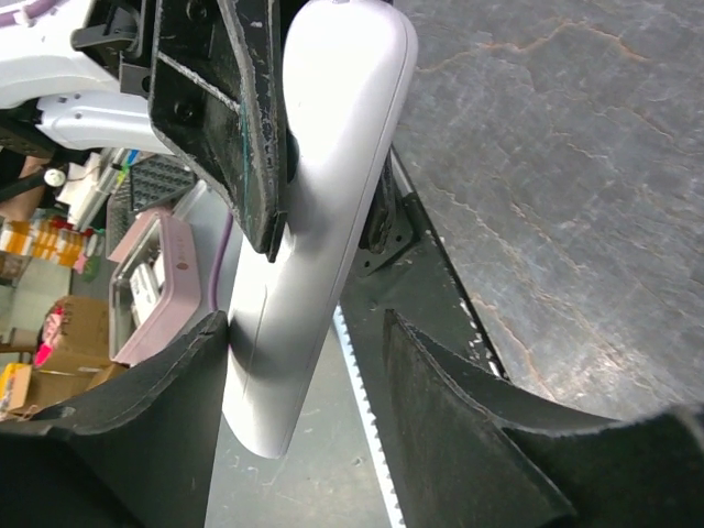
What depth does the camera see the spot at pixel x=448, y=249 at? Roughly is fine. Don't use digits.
three hundred ninety-eight millimetres

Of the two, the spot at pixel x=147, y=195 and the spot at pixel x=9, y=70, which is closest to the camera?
the spot at pixel x=9, y=70

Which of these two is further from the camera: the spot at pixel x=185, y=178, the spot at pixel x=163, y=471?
the spot at pixel x=185, y=178

